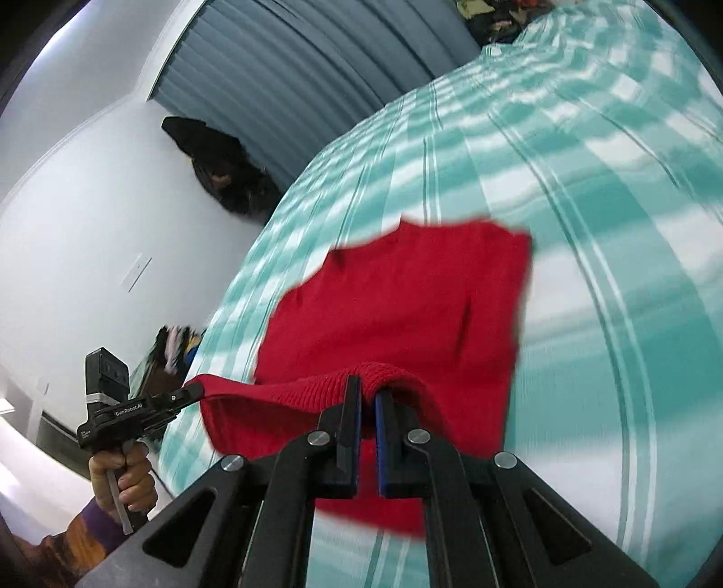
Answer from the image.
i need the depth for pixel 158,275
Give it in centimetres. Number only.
169.3
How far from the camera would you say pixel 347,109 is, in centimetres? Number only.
182.1
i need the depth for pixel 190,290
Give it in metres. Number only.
1.895
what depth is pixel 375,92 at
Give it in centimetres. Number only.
166.2
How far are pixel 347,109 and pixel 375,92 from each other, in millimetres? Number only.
280
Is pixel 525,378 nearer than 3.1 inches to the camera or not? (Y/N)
N
